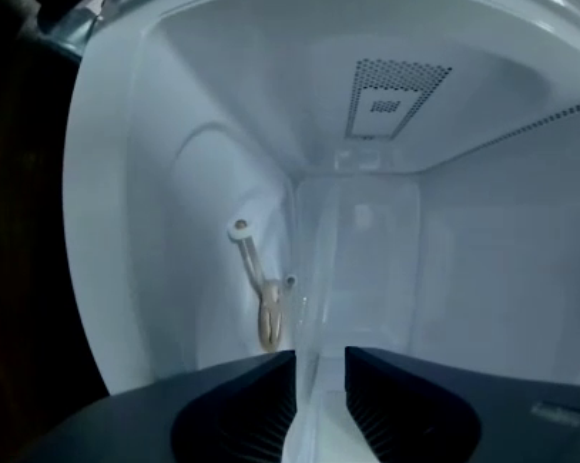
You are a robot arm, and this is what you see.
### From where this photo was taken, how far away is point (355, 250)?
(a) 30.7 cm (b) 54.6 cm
a

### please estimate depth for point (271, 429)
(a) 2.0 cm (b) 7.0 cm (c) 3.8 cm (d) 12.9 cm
b

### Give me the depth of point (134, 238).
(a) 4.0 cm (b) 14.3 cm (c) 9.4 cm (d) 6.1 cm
d

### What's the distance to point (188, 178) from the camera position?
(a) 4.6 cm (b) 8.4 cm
b

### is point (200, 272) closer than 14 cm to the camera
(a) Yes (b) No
a

